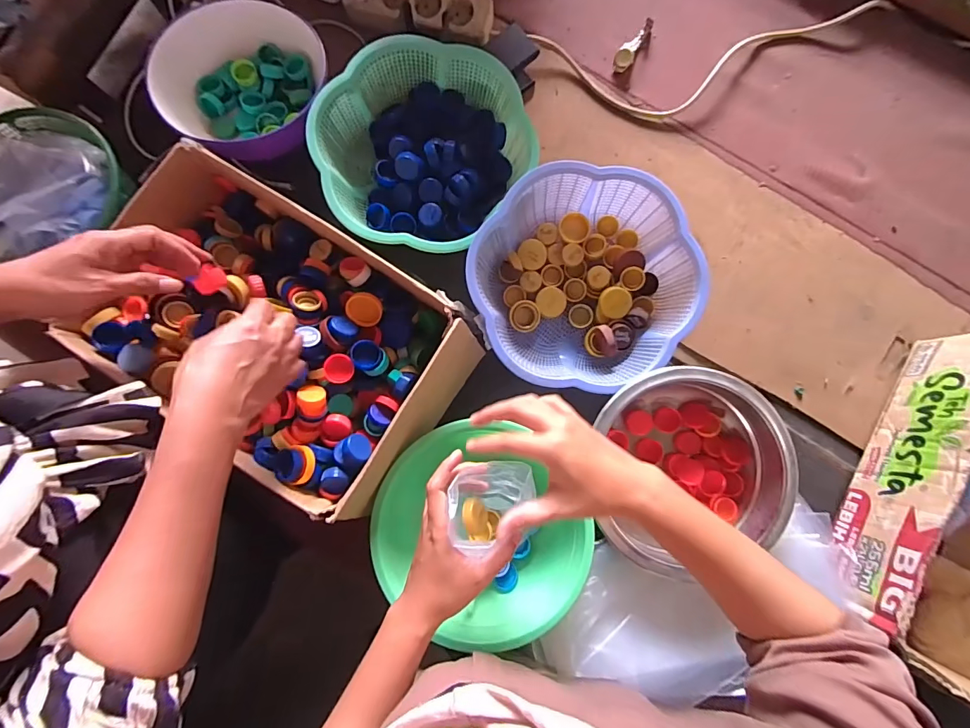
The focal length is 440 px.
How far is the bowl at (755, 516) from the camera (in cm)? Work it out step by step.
Endpoints: (689, 366), (689, 579)
Real span ≈ 24.9 cm
Span in pixels = 579 − 366 = 213 px
Depth = focal length × real span ÷ span in pixels = 440 × 24.9 ÷ 213 = 51.4 cm
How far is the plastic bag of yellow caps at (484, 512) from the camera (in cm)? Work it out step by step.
Endpoints: (482, 462), (482, 556)
Real span ≈ 8.4 cm
Span in pixels = 556 − 462 = 94 px
Depth = focal length × real span ÷ span in pixels = 440 × 8.4 ÷ 94 = 39.3 cm
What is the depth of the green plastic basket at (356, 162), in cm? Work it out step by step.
Endpoints: (306, 144), (539, 144)
Real span ≈ 29.3 cm
Span in pixels = 539 − 306 = 233 px
Depth = focal length × real span ÷ span in pixels = 440 × 29.3 ÷ 233 = 55.3 cm
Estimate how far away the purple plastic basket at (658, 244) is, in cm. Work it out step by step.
Endpoints: (465, 277), (709, 277)
Real span ≈ 29.4 cm
Span in pixels = 709 − 465 = 244 px
Depth = focal length × real span ÷ span in pixels = 440 × 29.4 ÷ 244 = 53.0 cm
